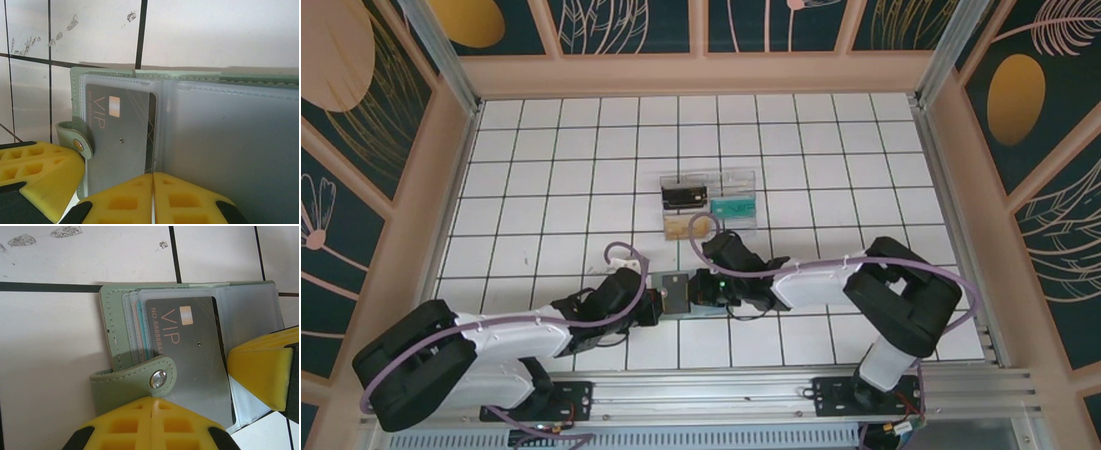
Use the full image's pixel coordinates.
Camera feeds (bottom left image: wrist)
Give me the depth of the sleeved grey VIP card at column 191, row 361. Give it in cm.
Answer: 10.7 cm
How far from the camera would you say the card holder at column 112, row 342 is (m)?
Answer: 0.090 m
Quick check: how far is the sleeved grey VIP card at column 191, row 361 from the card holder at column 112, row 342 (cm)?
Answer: 4.7 cm
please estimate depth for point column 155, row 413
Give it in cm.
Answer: 7.4 cm
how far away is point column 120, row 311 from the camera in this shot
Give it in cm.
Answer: 9.4 cm
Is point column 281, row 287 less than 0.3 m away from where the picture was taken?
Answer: Yes
